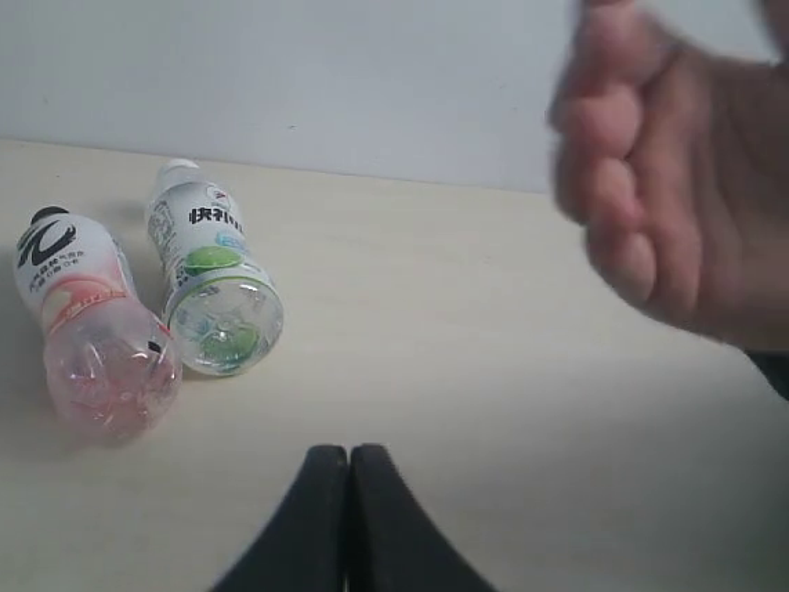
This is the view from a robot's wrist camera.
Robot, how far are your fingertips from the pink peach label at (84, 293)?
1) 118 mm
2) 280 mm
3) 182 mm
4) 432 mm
2)
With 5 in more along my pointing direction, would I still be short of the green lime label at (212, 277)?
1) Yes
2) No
1)
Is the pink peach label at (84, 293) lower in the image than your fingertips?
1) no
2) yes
1)
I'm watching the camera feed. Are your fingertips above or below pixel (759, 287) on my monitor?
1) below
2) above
1)
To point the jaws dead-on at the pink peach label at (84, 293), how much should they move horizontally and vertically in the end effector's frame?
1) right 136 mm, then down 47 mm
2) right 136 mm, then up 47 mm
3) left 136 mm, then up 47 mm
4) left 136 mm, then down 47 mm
4)
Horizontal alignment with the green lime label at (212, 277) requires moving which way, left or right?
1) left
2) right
1)
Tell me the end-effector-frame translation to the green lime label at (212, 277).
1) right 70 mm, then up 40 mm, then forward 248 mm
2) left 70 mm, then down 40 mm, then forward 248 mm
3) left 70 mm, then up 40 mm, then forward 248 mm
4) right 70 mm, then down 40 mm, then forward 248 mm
2)
